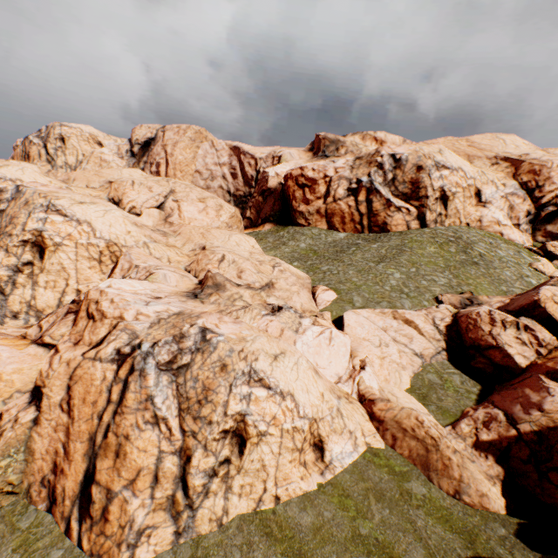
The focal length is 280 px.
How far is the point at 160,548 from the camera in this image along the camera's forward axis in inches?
439

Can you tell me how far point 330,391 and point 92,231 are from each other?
1043 inches

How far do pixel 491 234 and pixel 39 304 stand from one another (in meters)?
61.3

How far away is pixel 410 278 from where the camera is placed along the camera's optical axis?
32.5m

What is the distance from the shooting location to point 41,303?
83.9 ft

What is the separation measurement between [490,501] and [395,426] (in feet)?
15.1

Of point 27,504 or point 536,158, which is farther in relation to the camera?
point 536,158

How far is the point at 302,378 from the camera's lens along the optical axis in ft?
48.8

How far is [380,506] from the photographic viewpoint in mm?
12406

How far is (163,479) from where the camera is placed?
1162 cm

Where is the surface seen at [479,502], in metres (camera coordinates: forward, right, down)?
(11.98, 8.63, 9.61)

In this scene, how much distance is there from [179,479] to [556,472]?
1684 cm

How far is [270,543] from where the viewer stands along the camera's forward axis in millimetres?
11195

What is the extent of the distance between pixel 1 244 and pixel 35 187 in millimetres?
7468

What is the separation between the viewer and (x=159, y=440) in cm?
1184

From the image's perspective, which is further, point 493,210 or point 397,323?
point 493,210

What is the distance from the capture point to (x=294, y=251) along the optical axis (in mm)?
43844

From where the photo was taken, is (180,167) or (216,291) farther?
(180,167)

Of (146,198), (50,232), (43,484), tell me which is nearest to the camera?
(43,484)

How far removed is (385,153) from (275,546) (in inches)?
2047

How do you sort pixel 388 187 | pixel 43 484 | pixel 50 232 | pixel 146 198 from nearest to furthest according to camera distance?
pixel 43 484 → pixel 50 232 → pixel 146 198 → pixel 388 187

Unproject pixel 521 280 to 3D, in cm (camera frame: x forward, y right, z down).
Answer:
(3484, 3032, 16)

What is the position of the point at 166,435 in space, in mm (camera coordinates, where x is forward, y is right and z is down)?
(11859, -4799, 6652)
